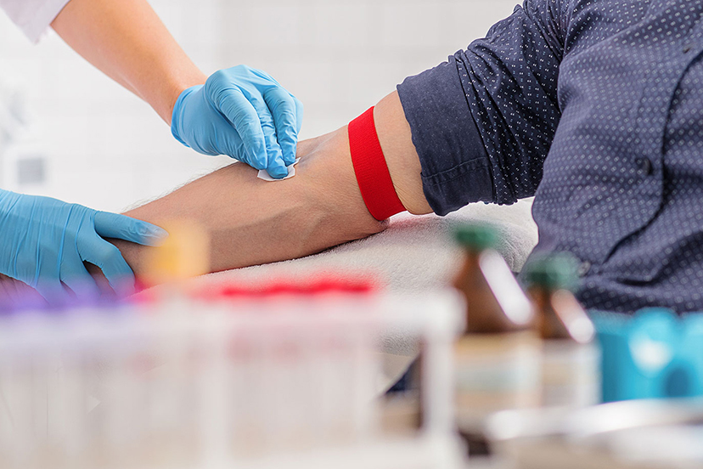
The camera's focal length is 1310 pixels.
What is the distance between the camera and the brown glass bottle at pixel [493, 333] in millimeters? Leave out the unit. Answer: 703
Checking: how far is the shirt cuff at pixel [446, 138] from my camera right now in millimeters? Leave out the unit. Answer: 1164
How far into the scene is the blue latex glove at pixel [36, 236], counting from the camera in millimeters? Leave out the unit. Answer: 1168
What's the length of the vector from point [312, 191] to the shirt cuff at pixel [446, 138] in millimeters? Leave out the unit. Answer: 133
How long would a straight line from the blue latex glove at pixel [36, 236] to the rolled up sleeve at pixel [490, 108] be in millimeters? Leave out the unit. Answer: 420
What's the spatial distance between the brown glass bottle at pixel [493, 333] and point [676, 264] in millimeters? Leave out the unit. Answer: 331
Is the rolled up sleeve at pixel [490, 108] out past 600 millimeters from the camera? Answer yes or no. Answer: Yes.
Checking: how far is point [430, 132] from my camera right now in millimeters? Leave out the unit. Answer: 1167
